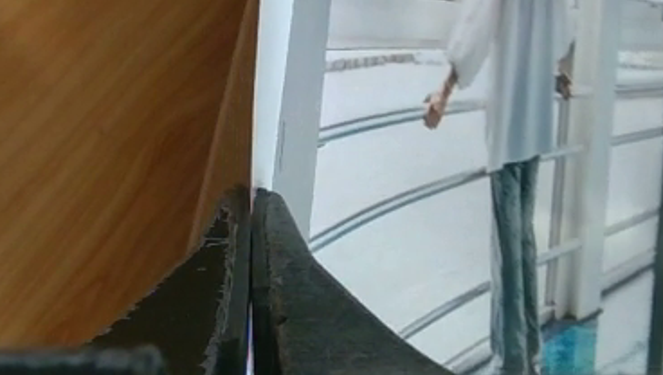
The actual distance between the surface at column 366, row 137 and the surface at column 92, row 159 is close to 0.07 m.
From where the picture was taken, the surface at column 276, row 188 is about 0.17 m away.
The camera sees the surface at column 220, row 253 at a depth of 0.11 m.
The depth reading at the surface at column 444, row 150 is 0.23 m.
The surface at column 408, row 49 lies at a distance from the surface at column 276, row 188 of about 0.07 m.
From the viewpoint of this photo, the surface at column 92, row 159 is 0.20 m away.
